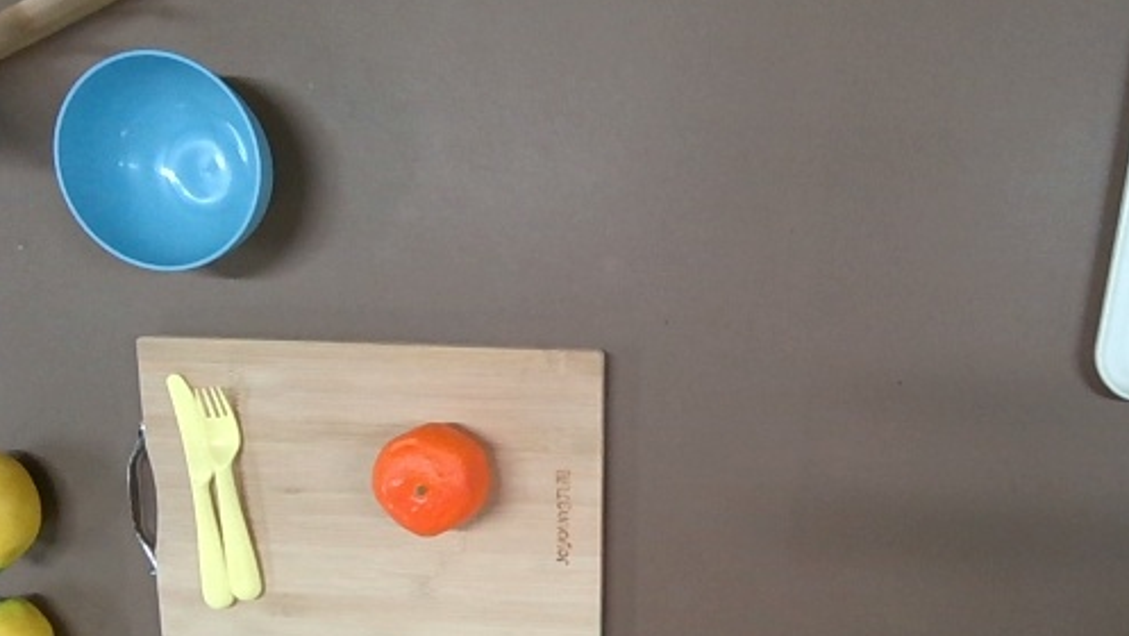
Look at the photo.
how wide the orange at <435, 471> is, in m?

0.075 m

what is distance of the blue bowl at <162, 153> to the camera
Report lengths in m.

0.582 m

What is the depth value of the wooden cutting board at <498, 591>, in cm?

63.7 cm

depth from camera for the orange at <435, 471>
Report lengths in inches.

22.2 in

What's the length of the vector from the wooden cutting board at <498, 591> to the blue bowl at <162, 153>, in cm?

37.4 cm

